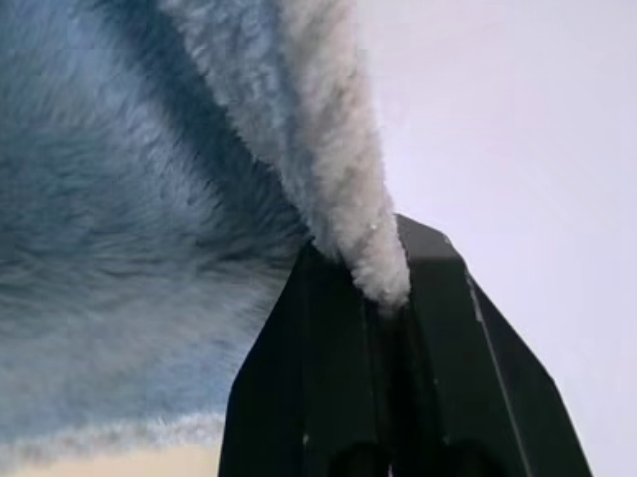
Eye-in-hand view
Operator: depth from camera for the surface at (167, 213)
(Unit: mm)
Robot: 89
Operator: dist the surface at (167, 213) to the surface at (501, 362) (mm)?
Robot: 48
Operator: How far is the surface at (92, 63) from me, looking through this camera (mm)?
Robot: 78
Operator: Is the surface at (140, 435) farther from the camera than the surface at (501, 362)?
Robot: Yes.
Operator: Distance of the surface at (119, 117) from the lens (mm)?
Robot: 81
